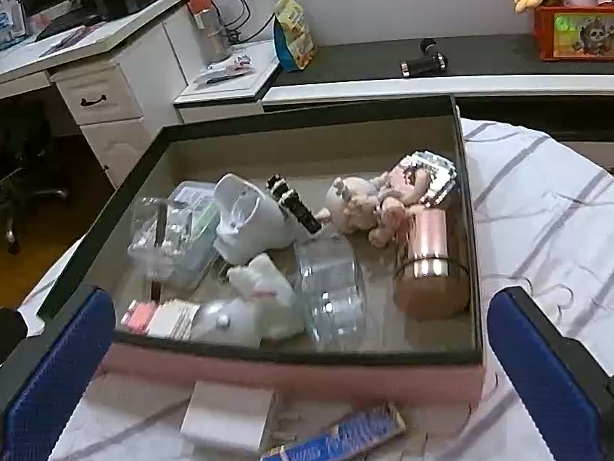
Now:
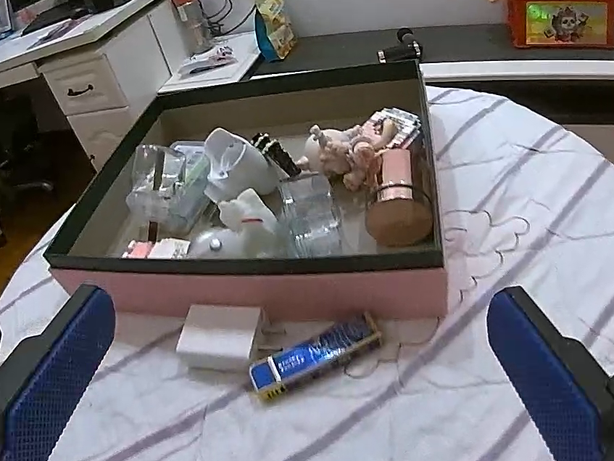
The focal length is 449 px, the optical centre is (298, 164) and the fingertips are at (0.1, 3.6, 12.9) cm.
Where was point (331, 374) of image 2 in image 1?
out of view
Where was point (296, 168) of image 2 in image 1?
[316, 222]
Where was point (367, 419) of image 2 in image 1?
out of view
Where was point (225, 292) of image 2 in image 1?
[234, 372]
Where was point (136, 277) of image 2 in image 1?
[136, 348]
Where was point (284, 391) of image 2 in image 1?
out of view
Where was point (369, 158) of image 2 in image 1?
[399, 218]
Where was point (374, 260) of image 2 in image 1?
[401, 357]
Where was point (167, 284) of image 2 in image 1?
[170, 360]
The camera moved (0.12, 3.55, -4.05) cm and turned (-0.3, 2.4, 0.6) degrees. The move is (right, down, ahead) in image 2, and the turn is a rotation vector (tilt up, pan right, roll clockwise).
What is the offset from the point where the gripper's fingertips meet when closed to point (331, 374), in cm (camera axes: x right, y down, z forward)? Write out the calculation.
Same point in image 1: out of view, so can't triangulate
Depth by eye ≈ 23.3 cm
Right of the camera ≈ 1.9 cm
Down from the camera ≈ 11.9 cm
From the fingertips = (right, down, depth) - fingertips = (1.9, 11.9, 23.3) - (0.1, 3.6, 12.9) = (1.8, 8.3, 10.4) cm
Between the fingers? no
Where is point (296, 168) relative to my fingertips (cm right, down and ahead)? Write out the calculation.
Same point in image 1: (316, 222)
Lens distortion: small
Corrected for the turn = (316, 222) rotated by (0.3, -2.4, -0.6) degrees = (298, 219)
Shift in y = 219 - 168 = 51 px
Pixels from centre = 219 - 164 = 55 px
Depth = (focal length · move down - pixels from centre · move ahead) / shift = (449 · 3.55 - 55 · (-4.05)) / 51 = (1593.95 - (-222.75)) / 51 = 1816.7 / 51 = 35.6 cm
Right of the camera = (x - centre x) · depth / focal length = (296 - 298) · 35.6 / 449 = -0.2 cm
Down from the camera = (y - centre y) · depth / focal length = (168 - 164) · 35.6 / 449 = 0.3 cm
From the fingertips = (right, down, depth) - fingertips = (-0.2, 0.3, 35.6) - (0.1, 3.6, 12.9) = (-0.3, -3.3, 22.7) cm
Between the fingers? no
